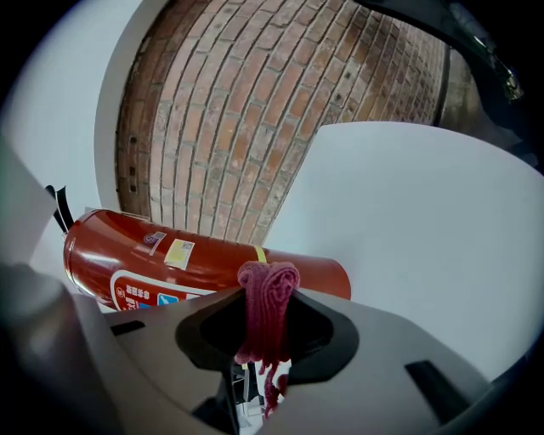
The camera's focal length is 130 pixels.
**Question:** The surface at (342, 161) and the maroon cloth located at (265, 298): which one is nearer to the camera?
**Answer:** maroon cloth located at (265, 298)

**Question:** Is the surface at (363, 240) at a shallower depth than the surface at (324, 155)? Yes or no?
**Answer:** yes

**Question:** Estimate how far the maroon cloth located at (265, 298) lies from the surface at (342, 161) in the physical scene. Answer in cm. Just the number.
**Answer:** 30.5

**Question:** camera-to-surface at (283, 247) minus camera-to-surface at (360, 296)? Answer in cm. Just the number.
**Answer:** 26.9

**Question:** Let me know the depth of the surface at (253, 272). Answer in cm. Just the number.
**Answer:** 8.8

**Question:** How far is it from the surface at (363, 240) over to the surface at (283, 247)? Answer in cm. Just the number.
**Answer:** 27.0

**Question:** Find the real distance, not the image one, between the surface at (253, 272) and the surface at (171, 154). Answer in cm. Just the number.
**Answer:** 49.9

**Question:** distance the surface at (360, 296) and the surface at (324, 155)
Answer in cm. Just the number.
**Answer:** 34.1

